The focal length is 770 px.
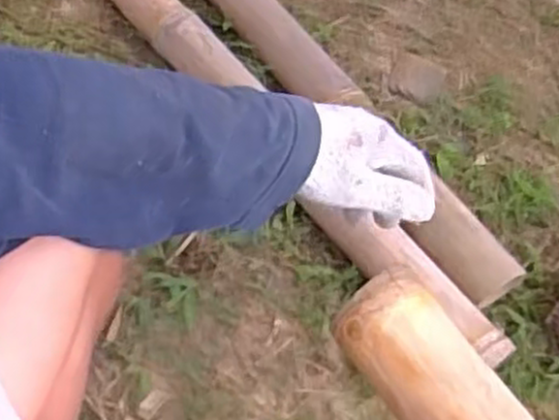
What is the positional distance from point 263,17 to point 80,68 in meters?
0.57

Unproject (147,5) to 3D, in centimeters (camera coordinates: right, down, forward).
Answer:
(-16.7, -25.9, 95.3)

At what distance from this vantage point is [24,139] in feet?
1.27

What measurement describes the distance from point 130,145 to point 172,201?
67mm

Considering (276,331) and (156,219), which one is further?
(276,331)

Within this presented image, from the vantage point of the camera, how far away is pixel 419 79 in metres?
1.00

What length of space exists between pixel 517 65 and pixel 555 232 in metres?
0.26

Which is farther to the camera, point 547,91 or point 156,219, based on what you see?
point 547,91

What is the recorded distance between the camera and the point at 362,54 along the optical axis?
1.01 m

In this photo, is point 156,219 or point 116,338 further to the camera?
point 116,338

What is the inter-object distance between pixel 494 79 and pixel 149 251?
499 mm

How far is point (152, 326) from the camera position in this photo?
0.81 m

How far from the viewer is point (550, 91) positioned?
40.12 inches

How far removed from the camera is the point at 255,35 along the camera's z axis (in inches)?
38.08

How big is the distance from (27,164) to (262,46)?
620 mm

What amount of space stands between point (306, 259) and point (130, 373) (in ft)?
0.72

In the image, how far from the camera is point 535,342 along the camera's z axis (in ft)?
2.68

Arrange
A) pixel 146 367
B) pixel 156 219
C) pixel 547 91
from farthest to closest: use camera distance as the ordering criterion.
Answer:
pixel 547 91 → pixel 146 367 → pixel 156 219

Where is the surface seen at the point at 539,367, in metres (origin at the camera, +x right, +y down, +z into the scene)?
(0.256, 0.153, 0.806)

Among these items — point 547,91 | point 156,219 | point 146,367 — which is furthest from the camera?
point 547,91

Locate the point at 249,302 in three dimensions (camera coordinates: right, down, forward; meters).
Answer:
(-0.033, 0.095, 0.828)

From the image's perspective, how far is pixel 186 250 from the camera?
0.84 metres

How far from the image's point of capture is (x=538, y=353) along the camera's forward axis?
812 millimetres
